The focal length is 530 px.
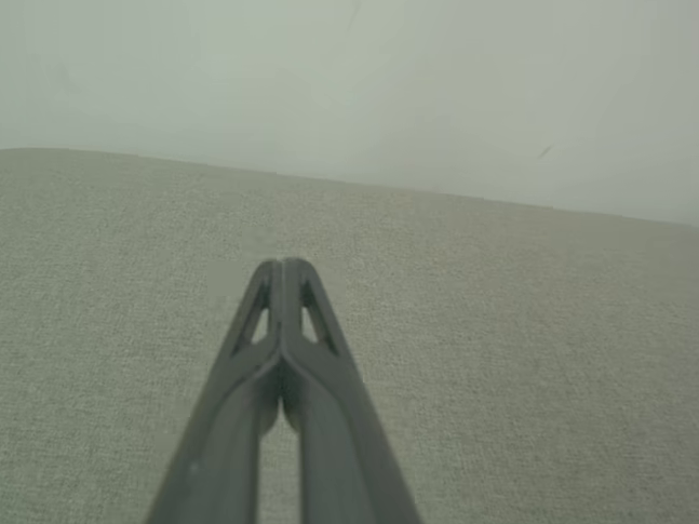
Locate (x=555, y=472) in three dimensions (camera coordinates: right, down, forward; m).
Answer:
(0.098, 0.101, 0.264)

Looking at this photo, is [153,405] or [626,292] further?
[626,292]

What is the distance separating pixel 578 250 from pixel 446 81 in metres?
0.256

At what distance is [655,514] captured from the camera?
0.850 feet

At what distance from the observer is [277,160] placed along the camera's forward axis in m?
0.625

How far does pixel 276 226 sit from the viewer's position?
1.263 feet

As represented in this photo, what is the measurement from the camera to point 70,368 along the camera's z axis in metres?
0.246

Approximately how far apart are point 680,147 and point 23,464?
0.760 metres

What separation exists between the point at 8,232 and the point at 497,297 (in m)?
0.333

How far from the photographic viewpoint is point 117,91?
555mm

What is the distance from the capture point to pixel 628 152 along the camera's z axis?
683 mm

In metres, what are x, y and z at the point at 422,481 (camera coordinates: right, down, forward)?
(0.033, 0.099, 0.243)

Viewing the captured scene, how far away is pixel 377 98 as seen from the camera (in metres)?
0.603

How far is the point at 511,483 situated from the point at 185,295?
198 millimetres

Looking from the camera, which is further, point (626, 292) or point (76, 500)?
point (626, 292)

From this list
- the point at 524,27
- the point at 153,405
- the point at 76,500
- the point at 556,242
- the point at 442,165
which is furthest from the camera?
the point at 442,165

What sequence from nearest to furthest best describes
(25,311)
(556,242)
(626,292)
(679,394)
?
1. (25,311)
2. (679,394)
3. (626,292)
4. (556,242)

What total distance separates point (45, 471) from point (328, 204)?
0.292 meters

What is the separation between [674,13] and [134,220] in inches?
23.92

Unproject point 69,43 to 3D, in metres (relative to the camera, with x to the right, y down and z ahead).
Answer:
(-0.301, -0.238, 0.522)

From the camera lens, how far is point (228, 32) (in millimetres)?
542

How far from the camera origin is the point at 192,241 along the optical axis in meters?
0.347
